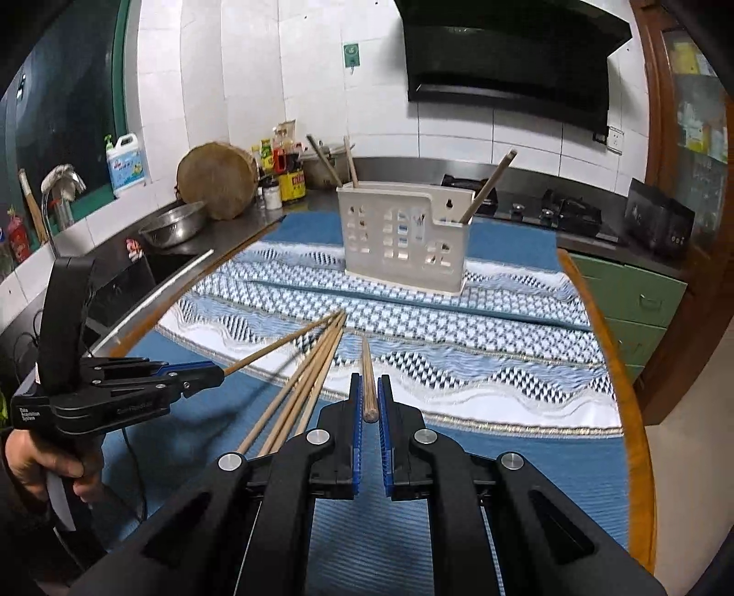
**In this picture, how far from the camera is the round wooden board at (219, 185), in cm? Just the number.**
83.5

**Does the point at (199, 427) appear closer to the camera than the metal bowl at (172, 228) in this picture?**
Yes.

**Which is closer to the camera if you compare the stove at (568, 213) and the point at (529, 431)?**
point at (529, 431)

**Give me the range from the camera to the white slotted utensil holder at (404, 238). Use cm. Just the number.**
37.7

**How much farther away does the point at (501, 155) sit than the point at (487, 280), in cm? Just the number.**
56.7

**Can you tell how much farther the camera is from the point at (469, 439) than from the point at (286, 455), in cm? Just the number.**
15.3

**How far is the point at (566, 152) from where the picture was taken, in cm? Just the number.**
86.3

